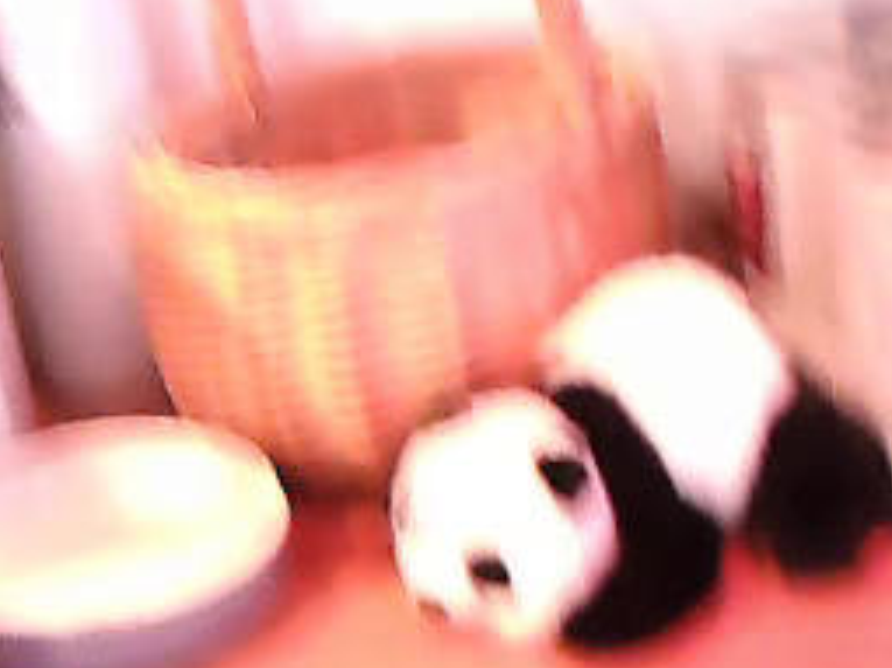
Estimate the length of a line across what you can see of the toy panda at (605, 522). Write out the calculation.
True span ≈ 13.4 cm
Edge pixels: (479, 627), (797, 364)
Span in pixels = √((797 - 479)² + (627 - 364)²) = 413 px
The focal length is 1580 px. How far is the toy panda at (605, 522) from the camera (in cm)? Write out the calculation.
Distance from the camera = focal length × true span / span in pixels = 1580 × 13.4 / 413 = 51.3 cm
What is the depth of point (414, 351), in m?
0.527
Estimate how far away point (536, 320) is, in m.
0.535
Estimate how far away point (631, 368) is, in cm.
49.5
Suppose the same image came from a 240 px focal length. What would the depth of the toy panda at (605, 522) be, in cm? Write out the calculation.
Distance from the camera = focal length × true span / span in pixels = 240 × 13.4 / 413 = 7.8 cm
